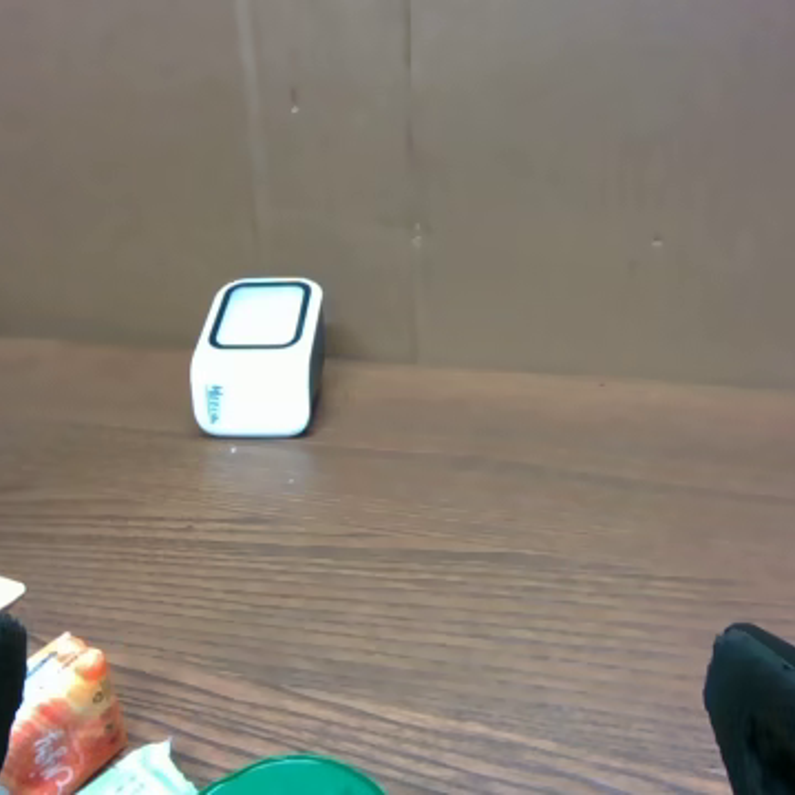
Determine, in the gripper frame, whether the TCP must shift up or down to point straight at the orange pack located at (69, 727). Down.
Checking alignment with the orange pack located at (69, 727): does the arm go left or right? Left.
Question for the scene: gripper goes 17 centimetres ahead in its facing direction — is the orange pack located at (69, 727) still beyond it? No.
